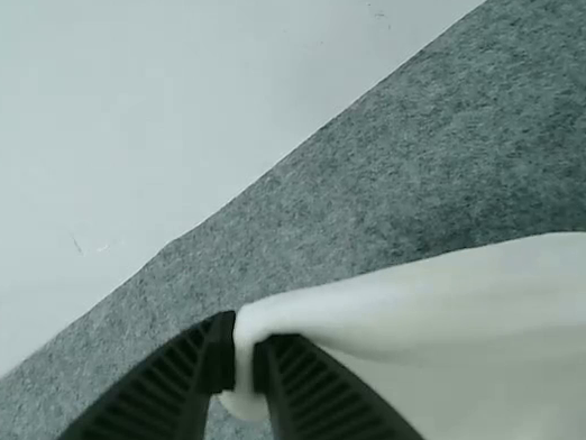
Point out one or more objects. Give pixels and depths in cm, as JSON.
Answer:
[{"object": "white shirt", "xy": [440, 306], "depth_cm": 13.4}]

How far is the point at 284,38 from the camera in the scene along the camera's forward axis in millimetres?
271

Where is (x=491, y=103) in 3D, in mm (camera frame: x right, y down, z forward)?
(100, -59, 266)

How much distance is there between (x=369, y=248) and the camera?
26.8 cm

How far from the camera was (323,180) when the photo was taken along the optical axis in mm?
302

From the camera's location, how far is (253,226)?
1.039ft

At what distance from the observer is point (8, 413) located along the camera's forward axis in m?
0.374

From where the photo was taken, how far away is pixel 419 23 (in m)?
0.290

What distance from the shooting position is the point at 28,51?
234 mm

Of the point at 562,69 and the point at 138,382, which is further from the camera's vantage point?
the point at 562,69

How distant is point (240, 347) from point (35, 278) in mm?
265

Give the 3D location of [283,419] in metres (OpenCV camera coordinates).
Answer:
(-0.002, 0.038, 0.095)

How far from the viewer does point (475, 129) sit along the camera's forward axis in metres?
0.264

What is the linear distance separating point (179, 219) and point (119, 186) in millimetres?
48

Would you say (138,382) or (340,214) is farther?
(340,214)

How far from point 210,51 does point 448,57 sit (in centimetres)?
13.2

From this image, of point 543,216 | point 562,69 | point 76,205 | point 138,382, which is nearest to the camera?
point 138,382

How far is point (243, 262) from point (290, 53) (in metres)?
0.123
